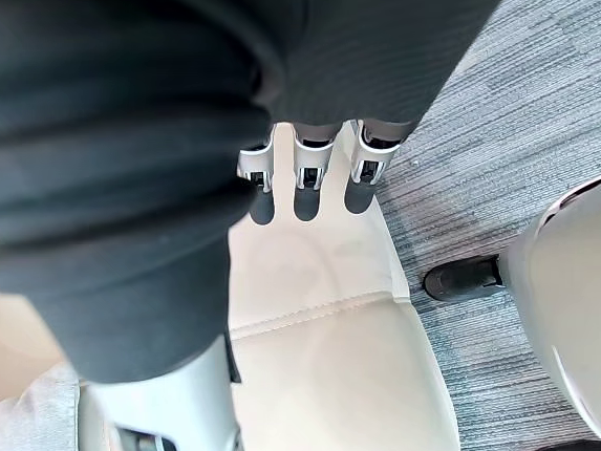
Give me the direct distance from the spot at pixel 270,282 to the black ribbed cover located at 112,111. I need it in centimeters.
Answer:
approx. 25.4 cm
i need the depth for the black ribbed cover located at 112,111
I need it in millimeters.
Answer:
approx. 42 mm
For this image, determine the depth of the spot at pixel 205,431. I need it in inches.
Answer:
approx. 2.5 in
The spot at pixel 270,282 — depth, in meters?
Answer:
approx. 0.287 m
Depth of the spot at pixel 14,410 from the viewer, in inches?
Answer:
approx. 11.5 in
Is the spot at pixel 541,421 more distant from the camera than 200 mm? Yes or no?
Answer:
yes
